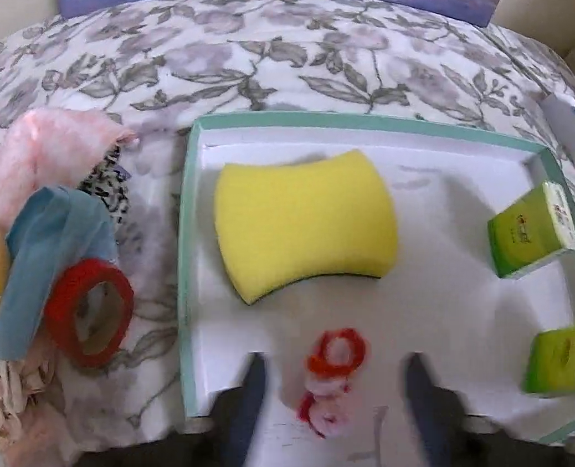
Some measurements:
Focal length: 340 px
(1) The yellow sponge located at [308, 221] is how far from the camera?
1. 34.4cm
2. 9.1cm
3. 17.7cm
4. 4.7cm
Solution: 3.
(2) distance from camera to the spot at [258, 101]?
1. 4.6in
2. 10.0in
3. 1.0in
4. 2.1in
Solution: 2.
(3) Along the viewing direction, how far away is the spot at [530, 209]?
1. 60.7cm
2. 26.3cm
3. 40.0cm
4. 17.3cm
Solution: 4.
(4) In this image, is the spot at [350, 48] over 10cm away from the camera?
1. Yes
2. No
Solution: 1.
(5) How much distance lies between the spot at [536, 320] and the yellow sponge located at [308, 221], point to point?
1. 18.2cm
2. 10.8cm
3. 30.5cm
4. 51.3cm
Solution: 1.
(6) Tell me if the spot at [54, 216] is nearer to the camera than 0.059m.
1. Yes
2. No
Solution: 2.
